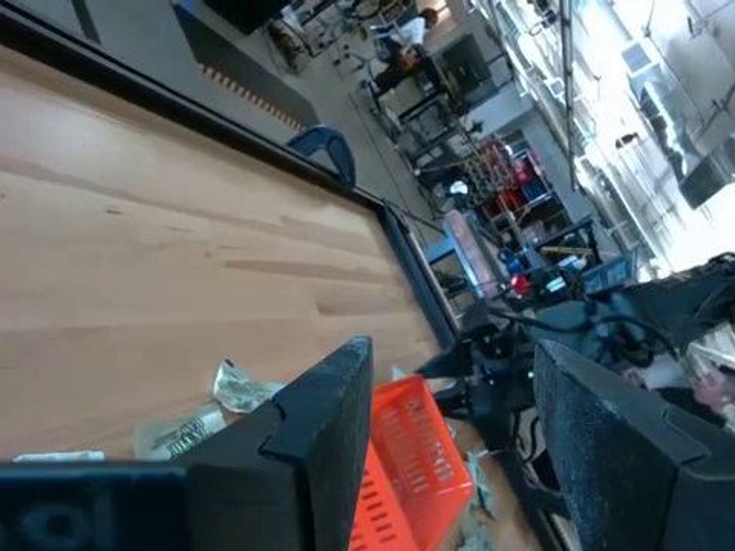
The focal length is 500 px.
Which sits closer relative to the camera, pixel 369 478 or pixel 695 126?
pixel 369 478

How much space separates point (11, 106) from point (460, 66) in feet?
13.772

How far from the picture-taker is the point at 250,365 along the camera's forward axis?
0.361 m

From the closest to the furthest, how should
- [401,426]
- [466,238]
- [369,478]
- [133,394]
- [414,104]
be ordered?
[133,394], [369,478], [401,426], [466,238], [414,104]

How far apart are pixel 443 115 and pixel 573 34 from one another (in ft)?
3.990

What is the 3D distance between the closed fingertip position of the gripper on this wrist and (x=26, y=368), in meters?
0.211

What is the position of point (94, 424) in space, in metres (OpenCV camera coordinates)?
(-0.127, 0.070, 0.243)

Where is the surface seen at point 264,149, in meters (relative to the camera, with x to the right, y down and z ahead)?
(-0.109, -0.134, 0.542)

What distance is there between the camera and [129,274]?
310 mm

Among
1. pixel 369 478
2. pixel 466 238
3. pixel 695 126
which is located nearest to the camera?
pixel 369 478

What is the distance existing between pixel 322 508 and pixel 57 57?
382mm

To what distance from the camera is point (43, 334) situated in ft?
0.805

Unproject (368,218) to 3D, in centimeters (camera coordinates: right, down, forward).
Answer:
(0.3, -9.0, 78.9)

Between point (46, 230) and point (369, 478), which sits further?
point (369, 478)

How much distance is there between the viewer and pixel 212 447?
0.205 feet

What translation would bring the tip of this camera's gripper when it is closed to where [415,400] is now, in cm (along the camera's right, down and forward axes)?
(2.5, 9.6, 35.2)

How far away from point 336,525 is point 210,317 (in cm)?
29.3

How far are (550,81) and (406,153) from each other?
1.310 m

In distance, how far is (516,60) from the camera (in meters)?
3.966

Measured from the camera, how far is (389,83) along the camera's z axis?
13.742 ft

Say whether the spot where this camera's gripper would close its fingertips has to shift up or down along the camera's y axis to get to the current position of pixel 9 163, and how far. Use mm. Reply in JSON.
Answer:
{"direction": "up", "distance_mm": 80}

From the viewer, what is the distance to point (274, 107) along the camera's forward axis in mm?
3337

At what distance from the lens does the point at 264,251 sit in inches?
18.09

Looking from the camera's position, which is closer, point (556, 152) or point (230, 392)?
point (230, 392)

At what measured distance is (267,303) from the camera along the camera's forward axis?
41.7 centimetres

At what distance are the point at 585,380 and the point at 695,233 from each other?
14.429ft

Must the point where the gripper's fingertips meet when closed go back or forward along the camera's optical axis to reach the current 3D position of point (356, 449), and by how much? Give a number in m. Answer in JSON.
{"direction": "back", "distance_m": 0.021}
